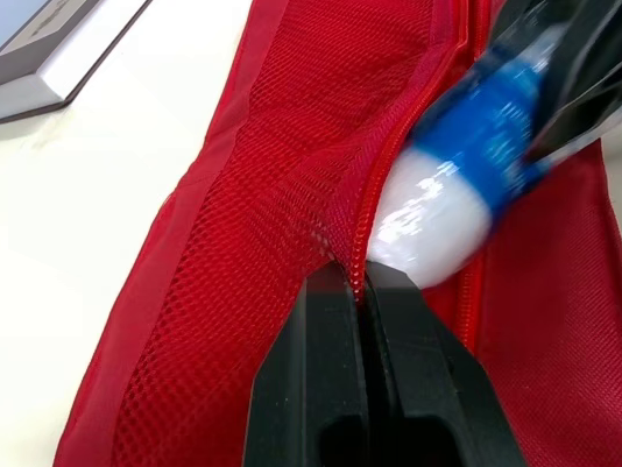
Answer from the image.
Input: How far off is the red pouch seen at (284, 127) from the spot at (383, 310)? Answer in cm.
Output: 10.8
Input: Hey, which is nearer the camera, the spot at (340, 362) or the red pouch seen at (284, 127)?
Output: spot at (340, 362)
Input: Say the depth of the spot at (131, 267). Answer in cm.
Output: 18.8
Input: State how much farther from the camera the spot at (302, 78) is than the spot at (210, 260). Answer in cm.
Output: 4.2
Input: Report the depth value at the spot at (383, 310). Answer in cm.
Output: 7.0
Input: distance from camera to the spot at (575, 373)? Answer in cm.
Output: 10.2
